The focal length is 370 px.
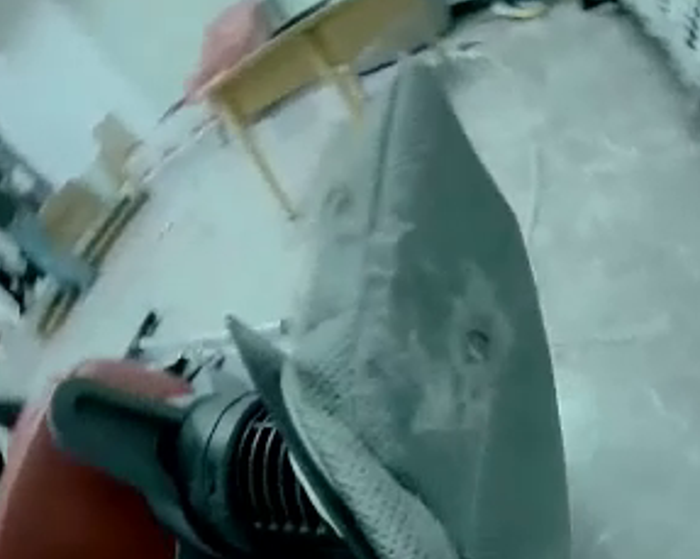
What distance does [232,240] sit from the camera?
149.0 centimetres

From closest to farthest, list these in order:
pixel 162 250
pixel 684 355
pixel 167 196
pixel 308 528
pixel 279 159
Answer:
pixel 308 528 < pixel 684 355 < pixel 279 159 < pixel 162 250 < pixel 167 196

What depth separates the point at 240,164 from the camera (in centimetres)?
231.9

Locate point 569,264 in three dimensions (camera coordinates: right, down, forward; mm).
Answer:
(349, -40, 544)

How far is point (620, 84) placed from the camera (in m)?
0.85

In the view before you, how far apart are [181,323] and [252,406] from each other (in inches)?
51.27

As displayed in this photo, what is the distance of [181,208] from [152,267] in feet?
2.04

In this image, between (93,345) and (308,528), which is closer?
(308,528)

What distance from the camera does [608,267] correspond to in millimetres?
499

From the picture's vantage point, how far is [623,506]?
279 millimetres

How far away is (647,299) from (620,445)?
228 millimetres

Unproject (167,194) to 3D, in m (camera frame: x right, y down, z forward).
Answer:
(-1.635, -0.807, 3.406)

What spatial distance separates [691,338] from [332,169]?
3.981 ft

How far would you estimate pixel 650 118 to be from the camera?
2.267 feet

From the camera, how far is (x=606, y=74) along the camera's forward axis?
92.1 centimetres

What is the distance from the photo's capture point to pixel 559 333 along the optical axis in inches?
18.60

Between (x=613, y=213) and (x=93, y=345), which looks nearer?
(x=613, y=213)

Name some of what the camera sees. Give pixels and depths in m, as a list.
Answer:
- black ribbed fitting (206,457): 0.107 m
